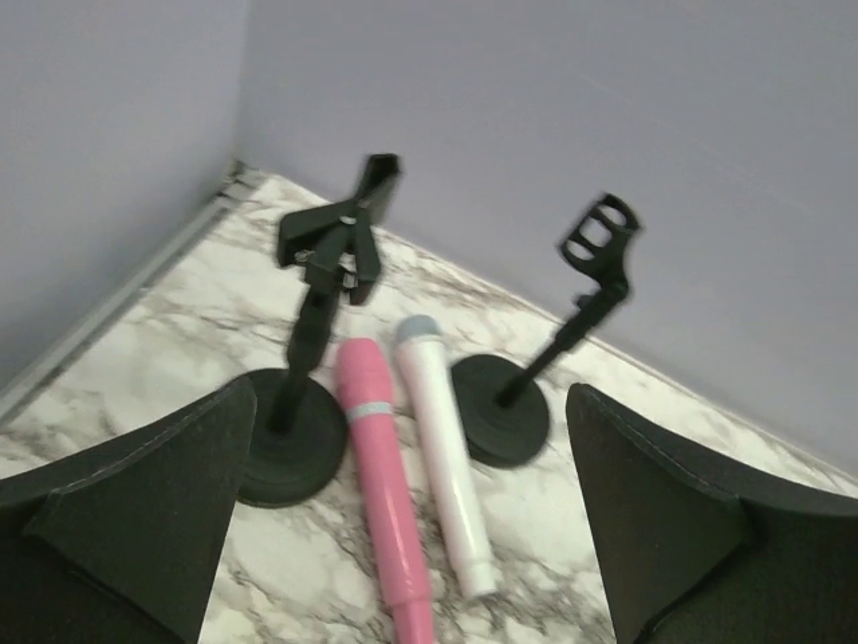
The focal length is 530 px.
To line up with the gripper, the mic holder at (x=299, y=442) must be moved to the right in this image.
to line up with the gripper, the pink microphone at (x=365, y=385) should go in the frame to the right.
